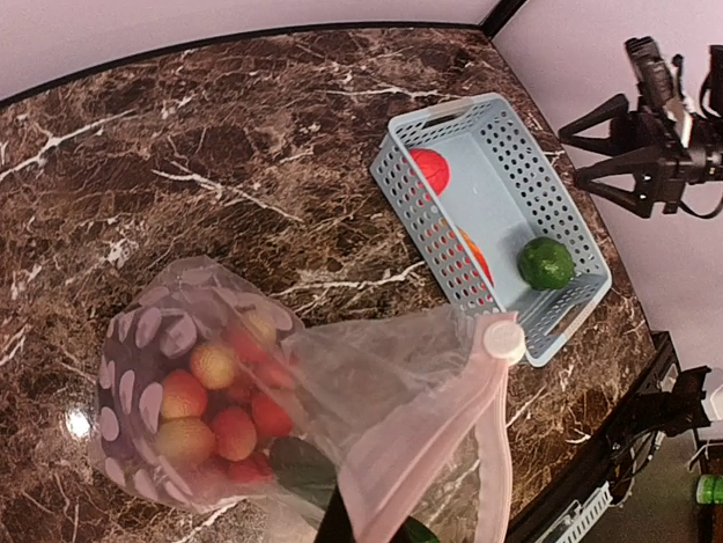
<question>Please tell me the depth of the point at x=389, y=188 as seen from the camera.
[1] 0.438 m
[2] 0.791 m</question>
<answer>1</answer>
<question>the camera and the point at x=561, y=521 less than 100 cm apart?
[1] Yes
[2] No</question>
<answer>1</answer>
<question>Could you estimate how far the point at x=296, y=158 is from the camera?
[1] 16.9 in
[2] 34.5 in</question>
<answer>1</answer>
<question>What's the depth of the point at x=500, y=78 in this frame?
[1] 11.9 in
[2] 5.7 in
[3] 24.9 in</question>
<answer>3</answer>
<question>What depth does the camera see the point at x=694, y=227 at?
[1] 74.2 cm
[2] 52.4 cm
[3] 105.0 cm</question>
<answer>2</answer>
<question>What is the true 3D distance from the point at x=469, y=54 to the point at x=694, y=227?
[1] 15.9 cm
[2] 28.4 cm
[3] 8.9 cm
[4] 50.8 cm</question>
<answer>4</answer>
